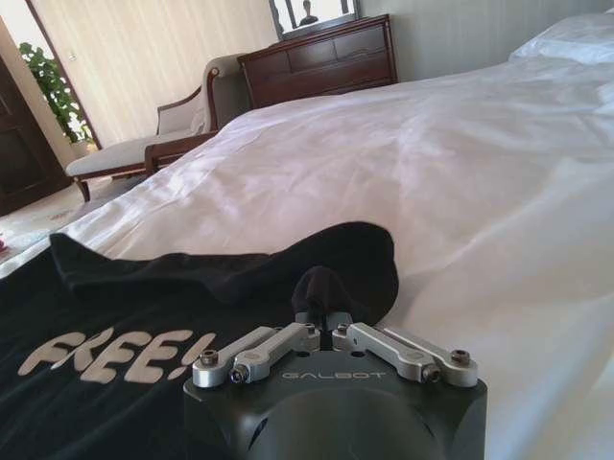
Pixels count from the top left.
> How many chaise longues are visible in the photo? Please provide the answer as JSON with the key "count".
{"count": 1}
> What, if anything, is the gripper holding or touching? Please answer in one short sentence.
The gripper is grasping a piece of black fabric.
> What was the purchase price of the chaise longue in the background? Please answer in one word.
Unknown
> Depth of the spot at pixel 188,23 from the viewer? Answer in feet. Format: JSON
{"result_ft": 11.0}
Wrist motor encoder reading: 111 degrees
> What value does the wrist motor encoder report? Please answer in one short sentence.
The wrist motor encoder reports 111 degrees.
